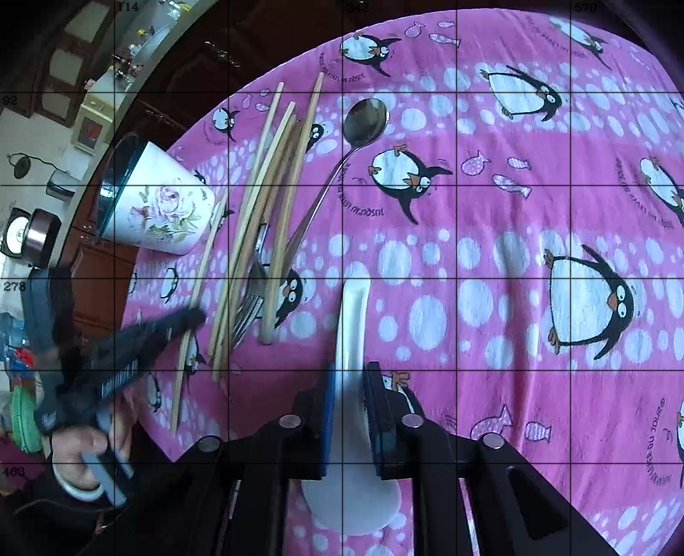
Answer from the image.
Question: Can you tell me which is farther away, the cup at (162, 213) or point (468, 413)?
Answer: the cup at (162, 213)

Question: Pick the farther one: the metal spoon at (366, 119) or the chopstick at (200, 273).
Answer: the chopstick

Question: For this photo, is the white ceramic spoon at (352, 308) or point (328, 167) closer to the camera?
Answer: the white ceramic spoon at (352, 308)

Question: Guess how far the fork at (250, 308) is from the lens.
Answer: 183 millimeters

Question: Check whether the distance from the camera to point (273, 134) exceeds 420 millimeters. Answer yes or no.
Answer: no

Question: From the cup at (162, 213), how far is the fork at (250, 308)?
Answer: 151 millimeters

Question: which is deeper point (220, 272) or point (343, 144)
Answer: point (220, 272)

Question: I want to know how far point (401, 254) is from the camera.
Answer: 136 millimeters

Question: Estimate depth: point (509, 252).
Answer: 107 millimeters

